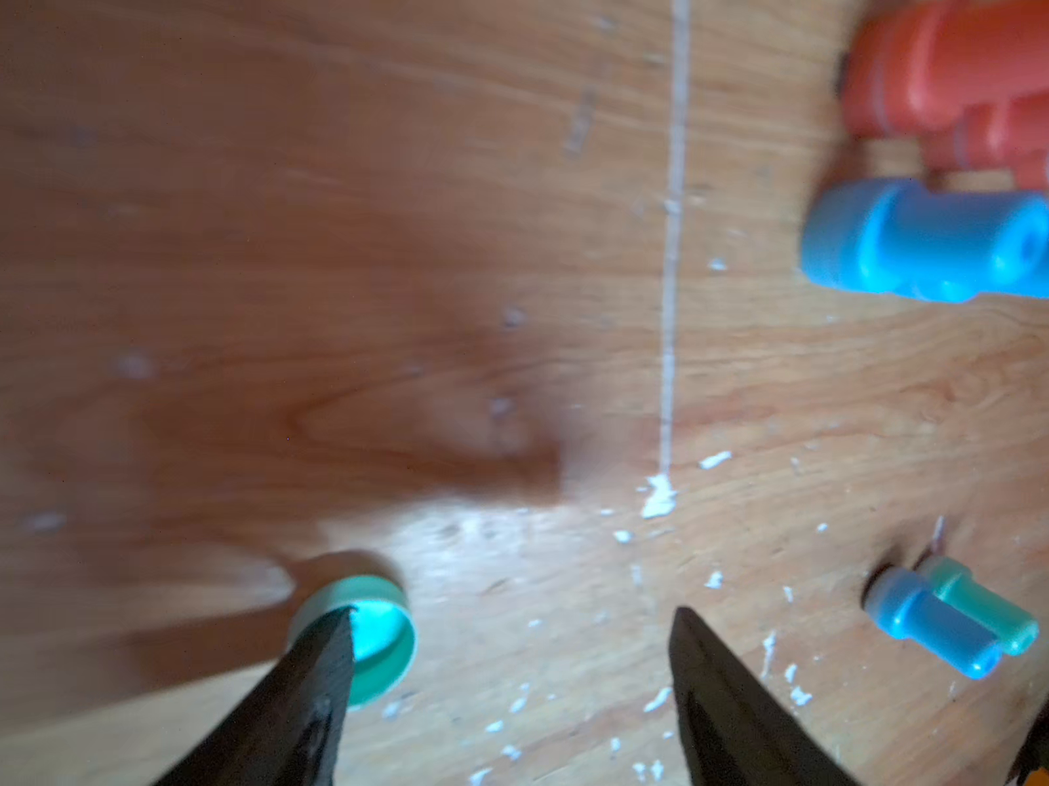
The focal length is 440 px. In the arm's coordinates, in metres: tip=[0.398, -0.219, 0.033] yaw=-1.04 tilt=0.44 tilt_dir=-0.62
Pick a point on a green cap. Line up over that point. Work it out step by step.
Green cap: pixel (385, 647)
Where the gripper would land: (480, 584)
Error right in the picture ~ -0.024 m
Error up in the picture ~ -0.007 m
Picture right, in the arm's axes = (cos(yaw), sin(yaw)) = (cos(-1.04), sin(-1.04)) = (0.506, -0.862)
Picture up, in the arm's axes = (-sin(yaw), cos(yaw)) = (0.862, 0.506)
Move = error right * picture right + error up * picture up = -0.024 * (0.506, -0.862) + (-0.007) * (0.862, 0.506) = (-0.018, 0.017) m
New position = tip + move = (0.398, -0.219) + (-0.018, 0.017) = (0.380, -0.202) m
Length of the move = sqrt((-0.018)**2 + 0.017**2) = 0.025 m
Lined up already (within 0.02 m)? 0.025 >= 0.02, so no
